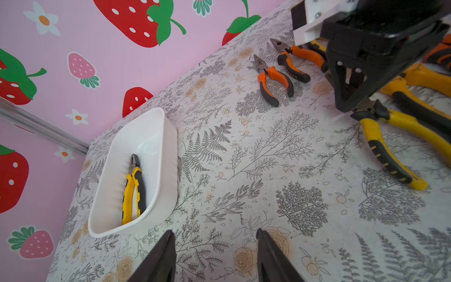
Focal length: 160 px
> What lateral offset separates the yellow-and-black pliers @ (135, 181) from the gripper's fingertips (millimetres)? Count right as positive.
-180
> Which way should I jog the tool to line it up with the white storage box @ (146, 138), left or right?
left
> Report the depth value at the white storage box @ (146, 138). (Unit: millimetres)
412
> What advance is still needed to bring the fingertips level with the yellow-and-black pliers @ (135, 181) (millimetres)?
206
